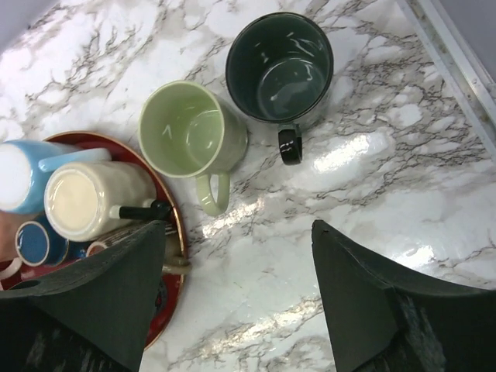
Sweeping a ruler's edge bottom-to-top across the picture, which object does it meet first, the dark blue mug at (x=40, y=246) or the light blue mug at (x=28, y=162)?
The dark blue mug.
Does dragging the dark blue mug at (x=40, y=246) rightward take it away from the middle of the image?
No.
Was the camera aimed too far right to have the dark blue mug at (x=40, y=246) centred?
Yes.
